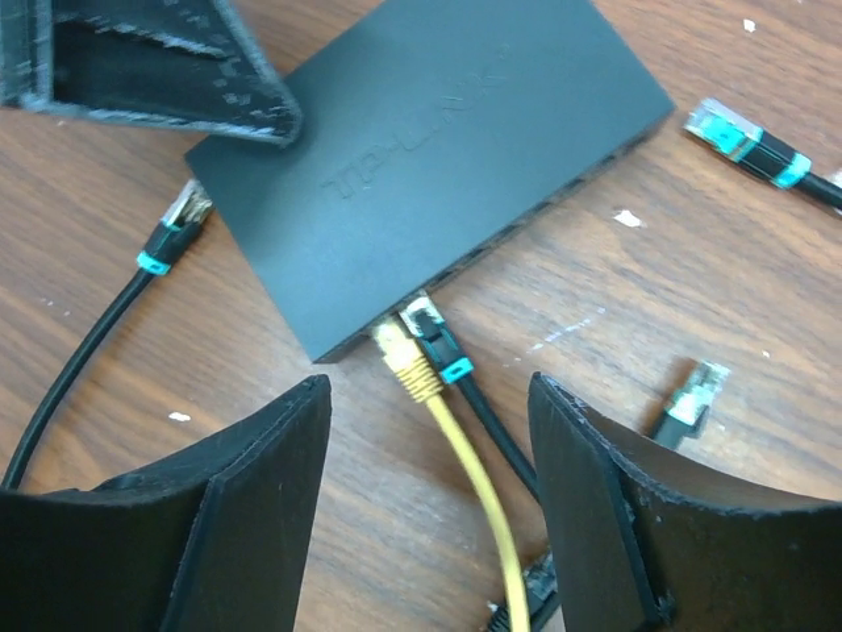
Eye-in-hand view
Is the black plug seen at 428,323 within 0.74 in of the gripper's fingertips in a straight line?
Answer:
no
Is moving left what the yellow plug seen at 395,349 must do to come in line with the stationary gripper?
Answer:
no
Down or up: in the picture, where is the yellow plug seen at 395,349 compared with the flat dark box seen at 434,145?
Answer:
down
